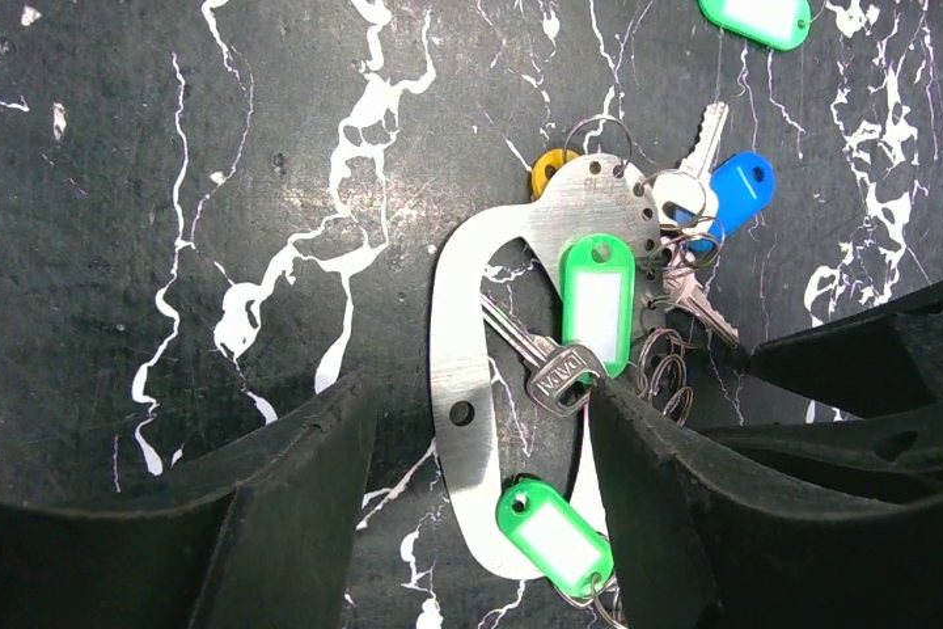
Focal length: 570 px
Question: Want to know: the plain silver key at pixel (689,298) or the green tag at pixel (538,520), nearer the gripper tips?
Answer: Go with the green tag.

Question: How far does the hand have to reach forward to get level with the green-tagged key at pixel (597,265)? A rough figure will do.
Answer: 5 cm ahead.

Question: Where is the green-tagged key at pixel (597,265) left-right relative to the gripper fingers, and how far? A rough figure will do.
Answer: That's 4 cm right.

